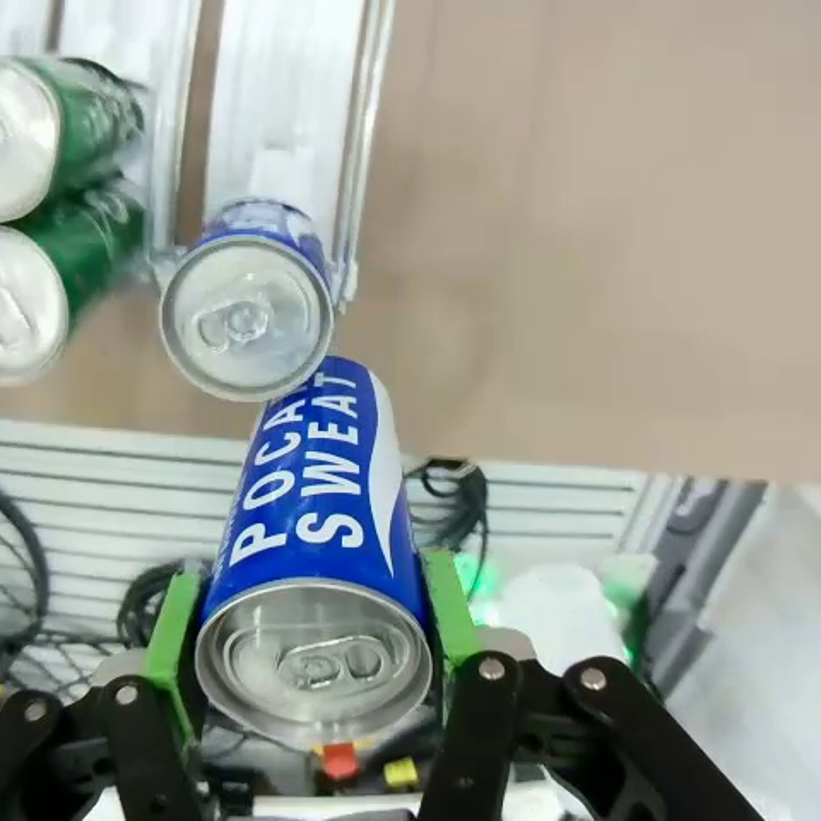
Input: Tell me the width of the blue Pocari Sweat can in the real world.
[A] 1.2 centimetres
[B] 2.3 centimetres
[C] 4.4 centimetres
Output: C
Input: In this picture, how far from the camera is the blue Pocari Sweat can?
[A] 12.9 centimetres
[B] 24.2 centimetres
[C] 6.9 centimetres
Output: A
